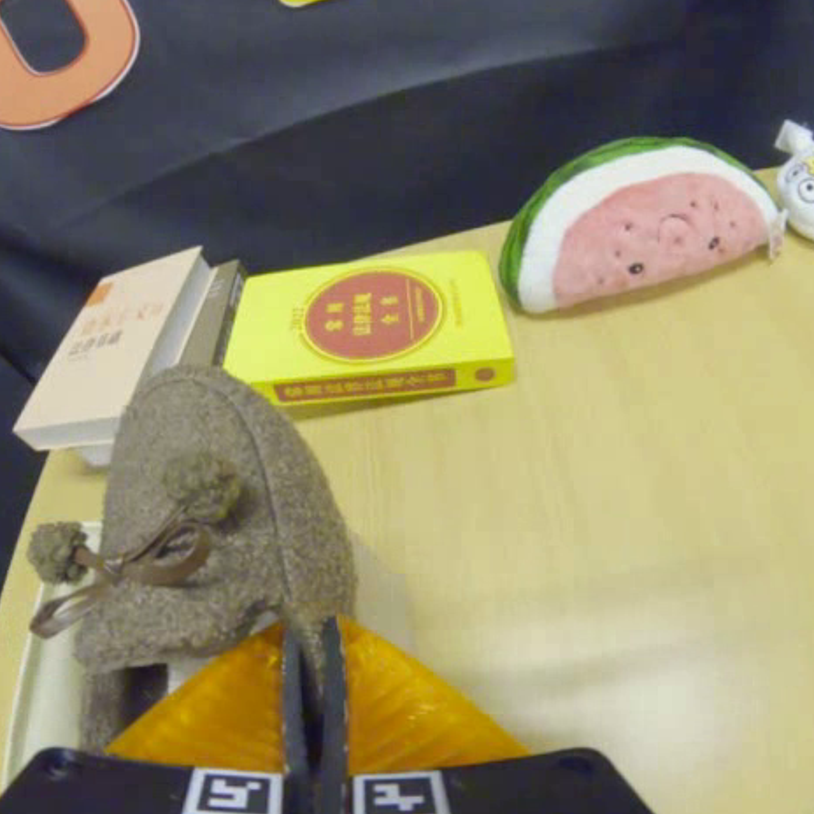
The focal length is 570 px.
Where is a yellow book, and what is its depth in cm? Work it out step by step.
Pixel: (357, 330)
Opposite edges: (228, 344), (504, 315)
Size in pixels = sqrt((504 - 228)^2 + (344 - 315)^2) = 278 px
Actual size: about 27.1 cm
Distance = focal length * actual size / size in pixels = 570 * 27.1 / 278 = 55.6 cm
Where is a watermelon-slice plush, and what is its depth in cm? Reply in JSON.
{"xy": [651, 211], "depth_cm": 44.1}
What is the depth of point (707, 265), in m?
0.473
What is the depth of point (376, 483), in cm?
45.5
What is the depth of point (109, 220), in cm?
79.4
